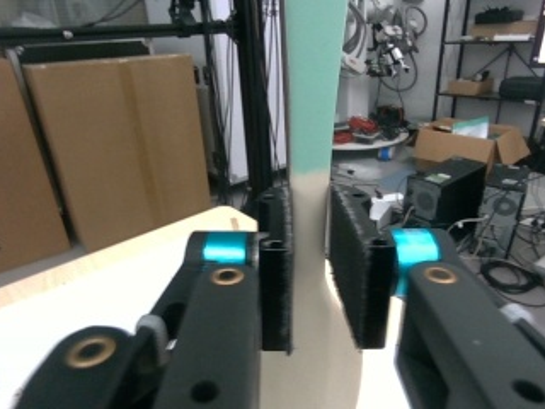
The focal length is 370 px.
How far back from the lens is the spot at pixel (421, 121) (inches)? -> Somewhere near 124.0 in.
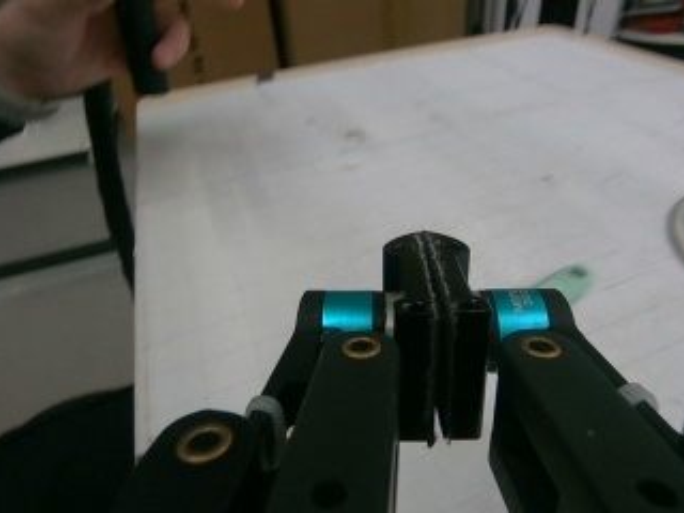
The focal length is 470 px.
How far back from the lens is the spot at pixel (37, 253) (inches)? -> Somewhere near 56.8 in.
